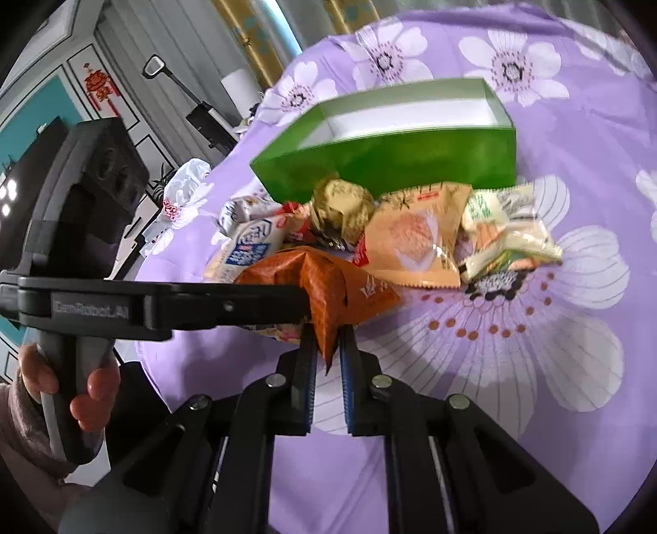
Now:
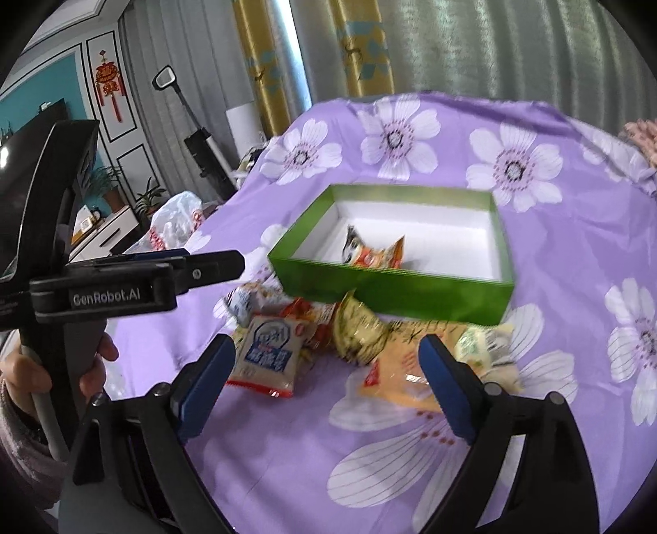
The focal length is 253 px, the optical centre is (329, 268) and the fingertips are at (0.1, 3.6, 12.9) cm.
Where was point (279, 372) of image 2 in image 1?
[255, 264]
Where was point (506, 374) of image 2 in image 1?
[531, 233]
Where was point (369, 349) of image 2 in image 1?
[352, 221]
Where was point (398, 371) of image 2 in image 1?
[387, 240]
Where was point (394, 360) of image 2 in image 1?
[382, 229]
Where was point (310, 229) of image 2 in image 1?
[299, 141]
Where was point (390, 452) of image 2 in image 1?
[387, 353]
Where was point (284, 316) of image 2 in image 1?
[269, 217]
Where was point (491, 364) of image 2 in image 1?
[508, 220]
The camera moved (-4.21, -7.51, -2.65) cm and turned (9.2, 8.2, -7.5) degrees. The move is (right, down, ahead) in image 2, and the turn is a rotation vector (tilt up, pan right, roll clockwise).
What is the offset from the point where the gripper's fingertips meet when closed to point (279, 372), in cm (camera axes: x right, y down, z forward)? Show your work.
Same point in image 1: (255, 264)
Lens distortion: too large to triangulate
Depth by eye ≈ 21.4 cm
Right of the camera ≈ -4.6 cm
Down from the camera ≈ 9.5 cm
Offset = (right, down, depth) - fingertips = (-4.6, 9.5, 21.4) - (0.1, 3.6, 12.9) = (-4.7, 5.9, 8.5) cm
Between the fingers? no
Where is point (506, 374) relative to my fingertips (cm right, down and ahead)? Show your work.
Same point in image 1: (531, 233)
Lens distortion: too large to triangulate
Depth by eye ≈ 15.7 cm
Right of the camera ≈ 14.5 cm
Down from the camera ≈ 8.7 cm
Offset = (right, down, depth) - fingertips = (14.5, 8.7, 15.7) - (0.1, 3.6, 12.9) = (14.4, 5.1, 2.8) cm
Between the fingers? no
